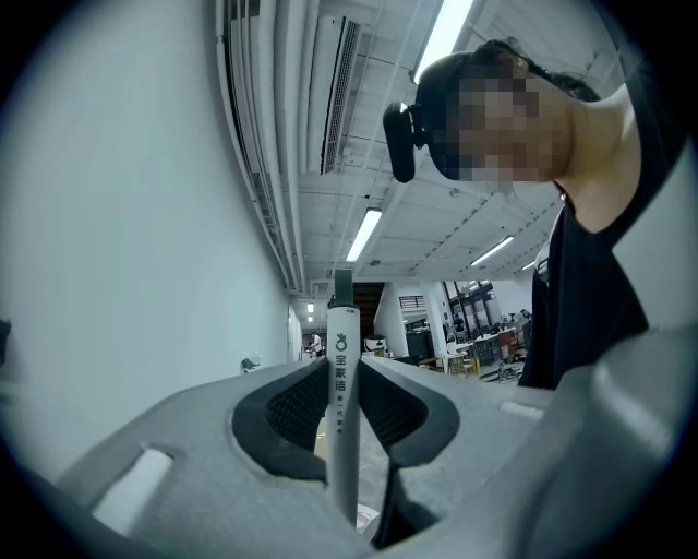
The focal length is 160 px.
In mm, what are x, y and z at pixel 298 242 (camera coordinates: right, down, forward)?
(-619, -468, 2213)

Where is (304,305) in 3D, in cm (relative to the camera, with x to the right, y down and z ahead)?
(-108.3, 80.4, 456.1)

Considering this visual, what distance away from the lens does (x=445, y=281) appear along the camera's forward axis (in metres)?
4.230

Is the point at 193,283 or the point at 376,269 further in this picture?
the point at 376,269

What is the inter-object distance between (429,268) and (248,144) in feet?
14.436

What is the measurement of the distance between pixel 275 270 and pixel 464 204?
345.9 cm

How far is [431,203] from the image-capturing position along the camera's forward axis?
2155 millimetres

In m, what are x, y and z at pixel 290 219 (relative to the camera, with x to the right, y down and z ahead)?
(-0.705, -0.764, 2.103)

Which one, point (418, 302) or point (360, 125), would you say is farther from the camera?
point (418, 302)

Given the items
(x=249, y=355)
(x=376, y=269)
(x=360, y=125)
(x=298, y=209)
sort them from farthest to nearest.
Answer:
(x=376, y=269)
(x=298, y=209)
(x=249, y=355)
(x=360, y=125)

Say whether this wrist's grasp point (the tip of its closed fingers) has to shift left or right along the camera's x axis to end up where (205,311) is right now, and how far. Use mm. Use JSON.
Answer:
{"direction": "left", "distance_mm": 890}

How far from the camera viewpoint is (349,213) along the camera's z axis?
2036 millimetres

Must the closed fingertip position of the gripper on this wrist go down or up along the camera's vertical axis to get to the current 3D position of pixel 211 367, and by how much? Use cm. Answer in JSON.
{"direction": "down", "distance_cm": 54.3}

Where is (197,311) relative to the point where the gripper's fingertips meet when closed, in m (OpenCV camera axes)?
(-0.872, 0.155, 0.677)

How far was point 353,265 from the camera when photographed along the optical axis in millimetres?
3604

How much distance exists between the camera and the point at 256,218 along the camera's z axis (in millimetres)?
1886

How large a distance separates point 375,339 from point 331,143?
4.274 metres

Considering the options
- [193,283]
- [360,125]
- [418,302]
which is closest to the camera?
[193,283]

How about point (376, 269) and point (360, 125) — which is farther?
point (376, 269)

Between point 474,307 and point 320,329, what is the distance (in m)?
4.886

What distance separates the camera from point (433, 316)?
3566 mm

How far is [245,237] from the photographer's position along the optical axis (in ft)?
5.202

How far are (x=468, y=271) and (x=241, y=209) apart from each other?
5658 millimetres

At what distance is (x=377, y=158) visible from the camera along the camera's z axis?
61.14 inches

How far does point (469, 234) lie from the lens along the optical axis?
279.2 centimetres

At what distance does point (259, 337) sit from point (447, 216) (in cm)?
336.6

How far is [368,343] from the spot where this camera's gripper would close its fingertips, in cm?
438.8
